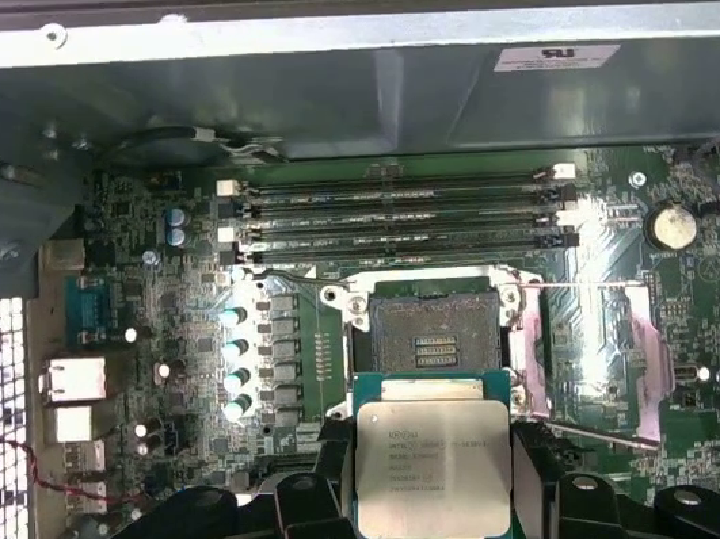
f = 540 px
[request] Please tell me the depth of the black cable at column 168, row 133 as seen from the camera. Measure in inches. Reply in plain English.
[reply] Somewhere near 7.7 inches.
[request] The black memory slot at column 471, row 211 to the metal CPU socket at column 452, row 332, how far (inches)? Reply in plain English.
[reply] It comes to 2.2 inches.
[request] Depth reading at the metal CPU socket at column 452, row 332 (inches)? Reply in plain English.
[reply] Roughly 9.7 inches.
